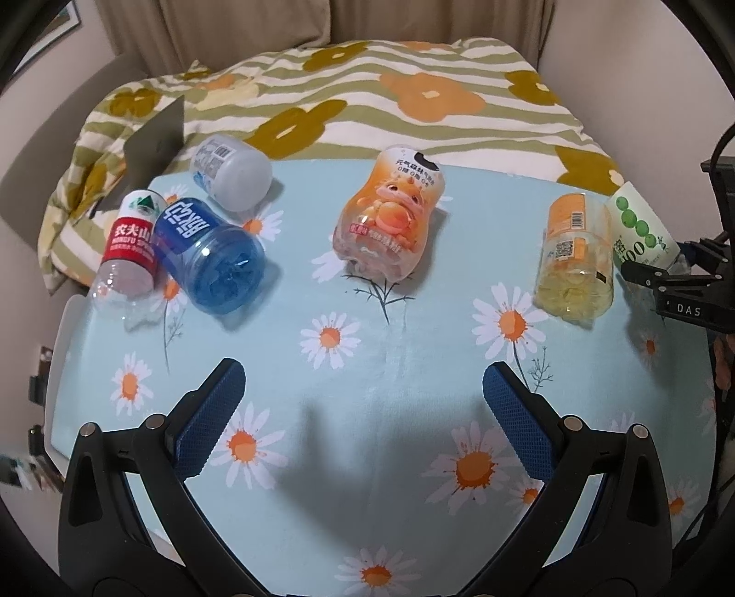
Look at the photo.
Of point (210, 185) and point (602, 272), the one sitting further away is point (210, 185).
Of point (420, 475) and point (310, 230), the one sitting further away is point (310, 230).
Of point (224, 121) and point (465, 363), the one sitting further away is point (224, 121).
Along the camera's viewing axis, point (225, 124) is 67.5 centimetres out.
